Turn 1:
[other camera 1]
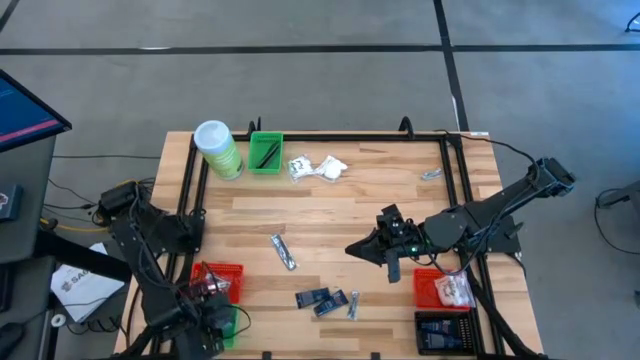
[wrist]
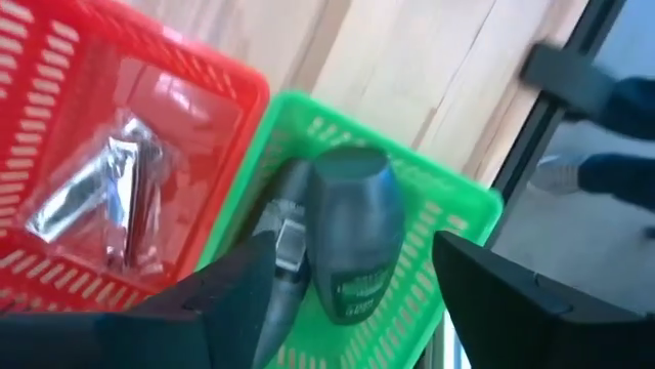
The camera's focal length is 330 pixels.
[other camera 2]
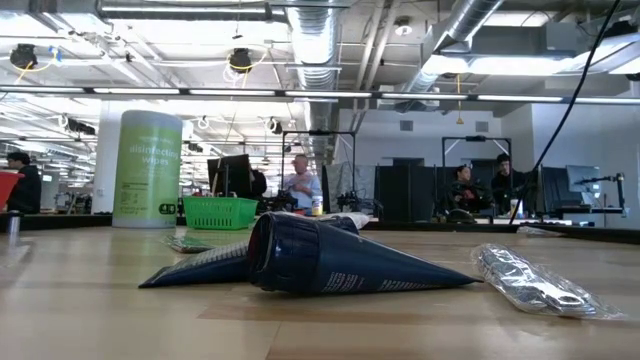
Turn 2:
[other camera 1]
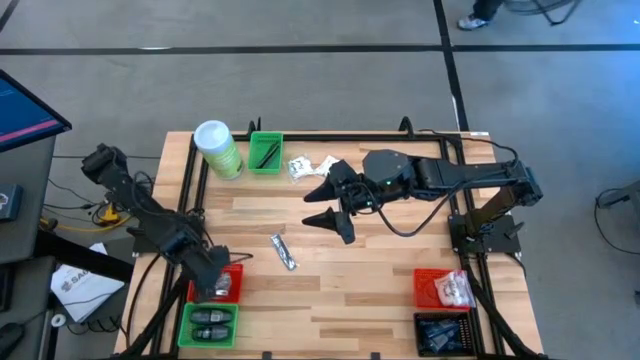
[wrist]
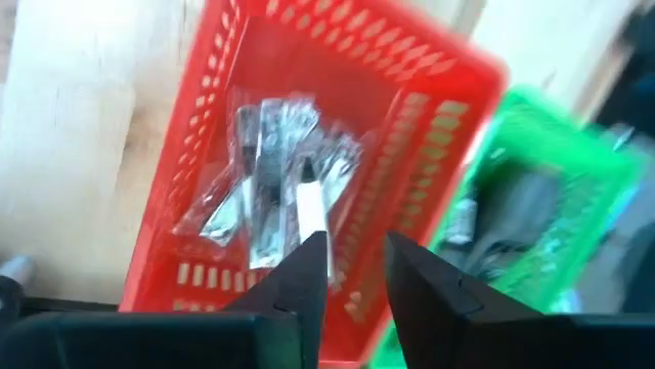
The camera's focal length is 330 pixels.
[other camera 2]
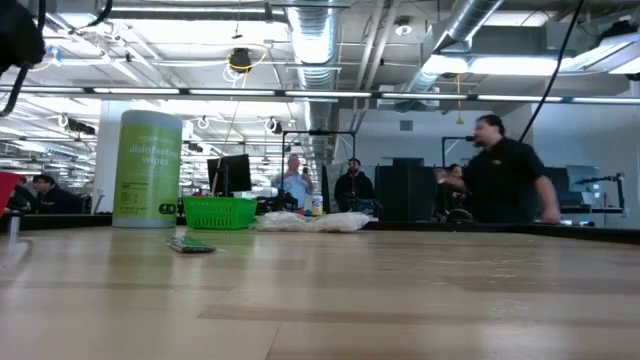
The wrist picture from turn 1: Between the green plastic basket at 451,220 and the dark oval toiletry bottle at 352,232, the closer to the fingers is the dark oval toiletry bottle.
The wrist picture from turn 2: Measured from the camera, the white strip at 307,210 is 16.5 cm away.
